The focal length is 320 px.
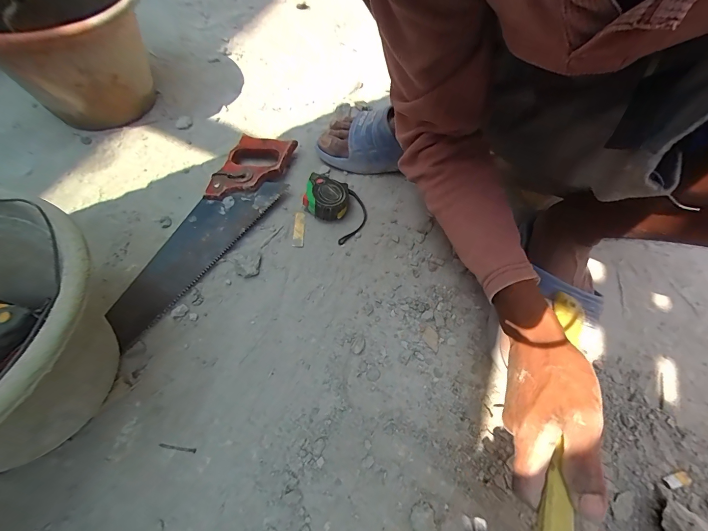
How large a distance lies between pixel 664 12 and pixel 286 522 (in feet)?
1.414

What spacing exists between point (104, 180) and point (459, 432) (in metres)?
0.602

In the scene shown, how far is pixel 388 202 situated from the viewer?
49.8 cm

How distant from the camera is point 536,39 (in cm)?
17.6

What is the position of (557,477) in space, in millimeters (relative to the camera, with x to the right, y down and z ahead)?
(152, 158, 238)

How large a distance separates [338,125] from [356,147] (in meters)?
0.073

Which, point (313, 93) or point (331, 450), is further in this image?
point (313, 93)

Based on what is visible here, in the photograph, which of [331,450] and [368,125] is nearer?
[331,450]

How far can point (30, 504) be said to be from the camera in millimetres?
297

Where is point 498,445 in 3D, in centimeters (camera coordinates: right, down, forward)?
(15.8, 19.7, 34.9)

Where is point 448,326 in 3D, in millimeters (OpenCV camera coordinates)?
(120, 77, 405)

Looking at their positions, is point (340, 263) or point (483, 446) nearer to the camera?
point (483, 446)

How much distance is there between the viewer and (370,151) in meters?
0.489

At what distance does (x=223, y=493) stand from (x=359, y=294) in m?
0.255

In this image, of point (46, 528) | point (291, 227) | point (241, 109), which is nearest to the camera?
point (46, 528)

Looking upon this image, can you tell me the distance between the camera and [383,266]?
447 millimetres

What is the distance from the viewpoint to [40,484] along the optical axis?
0.991 feet

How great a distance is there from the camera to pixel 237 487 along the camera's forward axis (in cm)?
31.6

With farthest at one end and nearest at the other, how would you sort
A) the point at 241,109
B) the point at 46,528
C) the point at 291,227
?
1. the point at 241,109
2. the point at 291,227
3. the point at 46,528

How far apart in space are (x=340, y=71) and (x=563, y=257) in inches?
20.78

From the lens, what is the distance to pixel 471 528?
0.216 metres

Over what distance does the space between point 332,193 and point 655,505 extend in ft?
1.666

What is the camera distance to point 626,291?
0.450m
